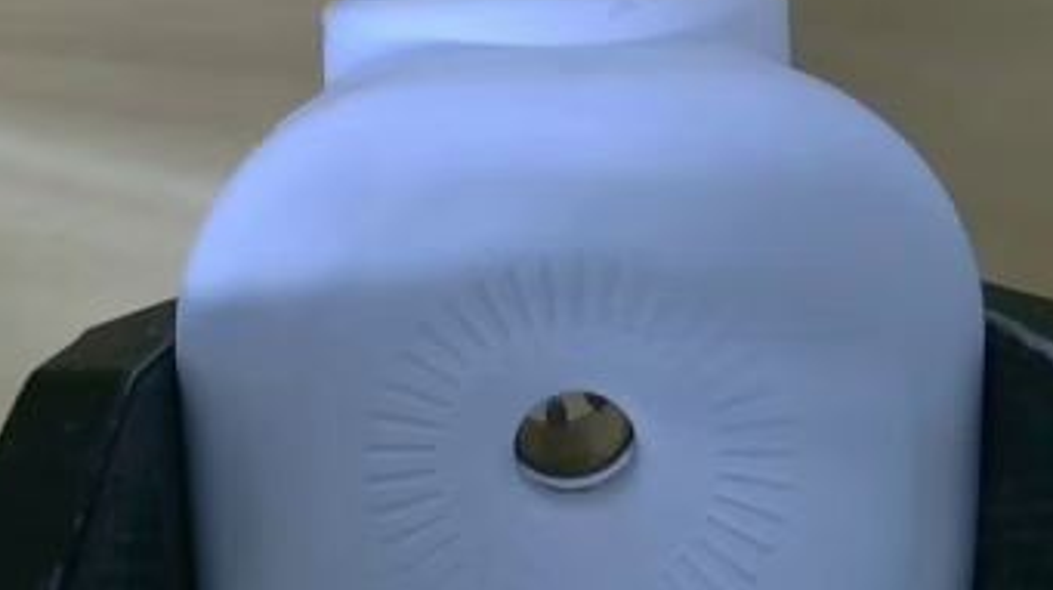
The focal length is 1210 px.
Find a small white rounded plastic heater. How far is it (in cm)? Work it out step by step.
Pixel: (578, 446)
Opposite edges: (205, 222), (958, 222)
Size in pixels = 958 - 205 = 753 px
Actual size ≈ 5.1 cm
Depth = focal length × actual size / size in pixels = 1210 × 5.1 / 753 = 8.2 cm
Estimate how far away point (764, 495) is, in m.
0.082
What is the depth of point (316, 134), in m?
0.080
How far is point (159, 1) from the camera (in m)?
0.133
